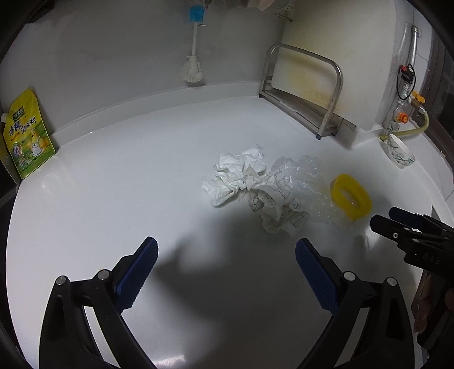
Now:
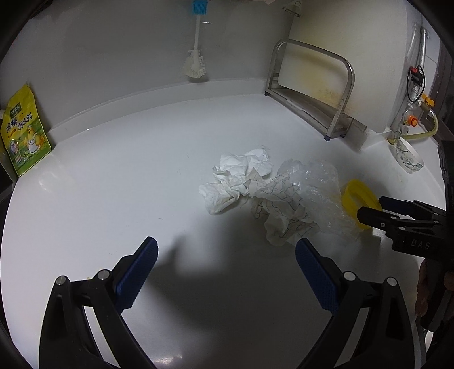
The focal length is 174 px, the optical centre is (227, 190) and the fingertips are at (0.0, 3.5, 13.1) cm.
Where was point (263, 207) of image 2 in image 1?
[259, 198]
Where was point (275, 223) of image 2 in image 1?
[269, 213]
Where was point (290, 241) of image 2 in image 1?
[284, 228]
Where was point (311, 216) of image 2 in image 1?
[302, 206]
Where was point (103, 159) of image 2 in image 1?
[109, 161]
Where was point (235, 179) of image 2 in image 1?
[234, 175]
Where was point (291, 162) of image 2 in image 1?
[283, 159]
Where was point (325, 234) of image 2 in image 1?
[315, 222]
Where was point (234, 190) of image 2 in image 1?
[233, 185]
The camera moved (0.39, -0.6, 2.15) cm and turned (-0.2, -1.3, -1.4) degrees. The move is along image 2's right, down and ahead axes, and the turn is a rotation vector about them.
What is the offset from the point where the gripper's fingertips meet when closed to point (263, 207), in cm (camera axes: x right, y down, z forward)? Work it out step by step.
In image 1: (259, 198)
Lens distortion: small
Corrected for the turn = (259, 198) rotated by (0.2, 1.3, 1.4) degrees = (263, 198)
Disparity in y = 198 - 207 = -9 px, too small to triangulate
Depth by eye ≈ 13.7 cm
Right of the camera = (x - centre x) * depth / focal length = (263 - 227) * 13.7 / 174 = 2.8 cm
Down from the camera = (y - centre y) * depth / focal length = (207 - 190) * 13.7 / 174 = 1.3 cm
Offset = (right, down, depth) - fingertips = (2.8, 1.3, 13.7) - (0.0, 3.5, 13.1) = (2.8, -2.2, 0.6) cm
Between the fingers? no
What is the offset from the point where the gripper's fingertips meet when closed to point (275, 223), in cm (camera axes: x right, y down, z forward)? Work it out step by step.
In image 1: (269, 213)
Lens distortion: too large to triangulate
Depth by eye ≈ 13.8 cm
Right of the camera ≈ 4.0 cm
Down from the camera ≈ 2.7 cm
Offset = (right, down, depth) - fingertips = (4.0, 2.7, 13.8) - (0.0, 3.5, 13.1) = (4.0, -0.8, 0.7) cm
Between the fingers? maybe
